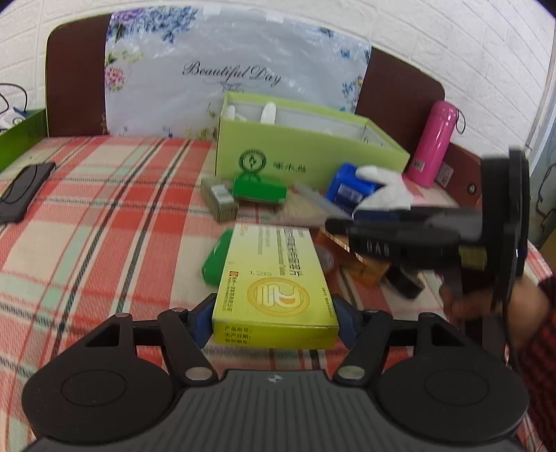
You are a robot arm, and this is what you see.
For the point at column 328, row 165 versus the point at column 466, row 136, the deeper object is the point at column 466, row 136.
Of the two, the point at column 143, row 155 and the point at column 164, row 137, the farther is the point at column 164, row 137.
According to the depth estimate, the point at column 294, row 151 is thirty-two centimetres from the camera.
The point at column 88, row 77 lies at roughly thirty-two centimetres from the camera.
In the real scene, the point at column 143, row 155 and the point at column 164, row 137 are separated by eleven centimetres, point to point.
